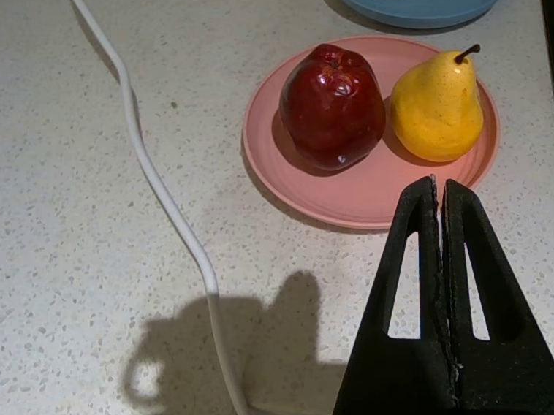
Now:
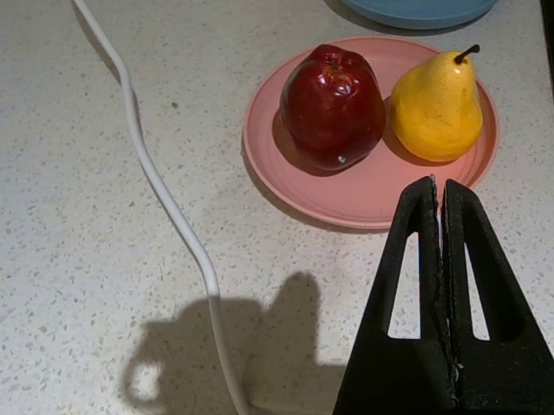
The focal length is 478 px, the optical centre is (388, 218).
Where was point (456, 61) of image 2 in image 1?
[456, 60]
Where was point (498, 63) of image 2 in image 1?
[498, 63]
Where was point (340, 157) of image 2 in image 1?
[340, 157]
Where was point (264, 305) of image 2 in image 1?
[264, 305]
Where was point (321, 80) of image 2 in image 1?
[321, 79]
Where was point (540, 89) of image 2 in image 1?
[541, 89]
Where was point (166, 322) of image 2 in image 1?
[165, 323]
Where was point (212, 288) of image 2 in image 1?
[211, 289]
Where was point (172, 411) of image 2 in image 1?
[171, 412]
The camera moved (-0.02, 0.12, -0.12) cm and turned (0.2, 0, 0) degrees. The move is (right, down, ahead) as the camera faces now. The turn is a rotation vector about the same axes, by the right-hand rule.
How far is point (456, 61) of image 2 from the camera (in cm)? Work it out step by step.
Match in image 1: (456, 60)
Lens distortion: small
Without the rotation = (456, 60) rotated by (-0.2, 0, 0) degrees = (456, 62)
Shift in y = 62 - 61 = 1 px, too small to triangulate
Depth ≈ 31.5 cm
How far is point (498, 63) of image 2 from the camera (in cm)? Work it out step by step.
Match in image 1: (498, 63)
Lens distortion: small
Without the rotation = (498, 63) rotated by (-0.2, 0, 0) degrees = (498, 65)
Shift in y = 65 - 63 = 2 px, too small to triangulate
Depth ≈ 46.0 cm
